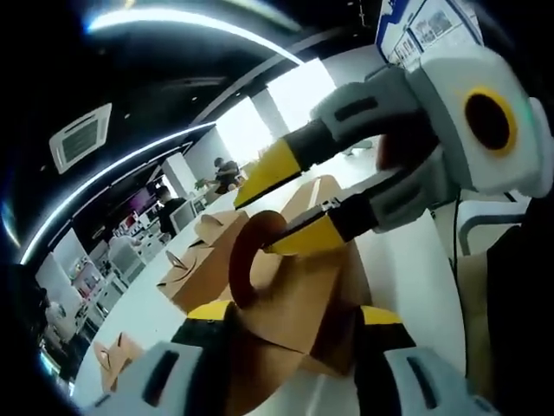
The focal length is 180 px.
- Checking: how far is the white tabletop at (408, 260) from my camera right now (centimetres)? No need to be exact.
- 17 cm
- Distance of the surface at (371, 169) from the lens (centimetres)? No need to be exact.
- 43 cm
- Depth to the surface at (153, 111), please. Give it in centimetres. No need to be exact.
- 214 cm
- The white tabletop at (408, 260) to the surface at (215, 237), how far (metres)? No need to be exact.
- 0.27 m
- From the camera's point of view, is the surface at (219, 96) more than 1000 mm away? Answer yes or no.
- yes
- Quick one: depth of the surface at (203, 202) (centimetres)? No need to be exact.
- 396 cm
